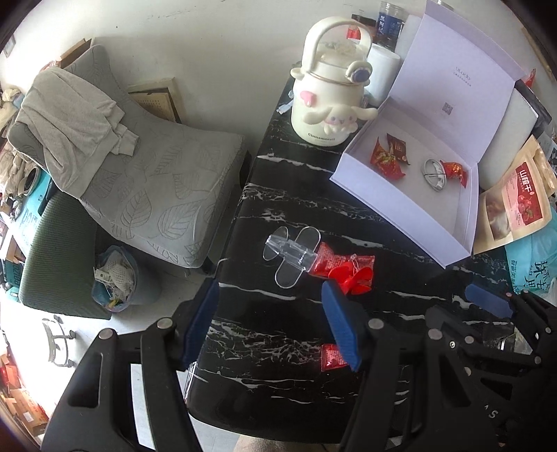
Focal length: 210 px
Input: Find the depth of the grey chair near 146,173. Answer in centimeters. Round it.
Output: Roughly 60 cm from the viewpoint.
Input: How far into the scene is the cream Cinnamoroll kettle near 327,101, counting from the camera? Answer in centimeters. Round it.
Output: It's about 22 cm away.
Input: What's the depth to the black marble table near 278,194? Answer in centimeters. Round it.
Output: The black marble table near 278,194 sits about 27 cm away.
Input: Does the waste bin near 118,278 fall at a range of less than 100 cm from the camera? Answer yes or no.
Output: yes
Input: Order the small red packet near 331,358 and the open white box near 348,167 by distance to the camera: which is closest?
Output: the small red packet
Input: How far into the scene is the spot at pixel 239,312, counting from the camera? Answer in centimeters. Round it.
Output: I'd estimate 21 cm.
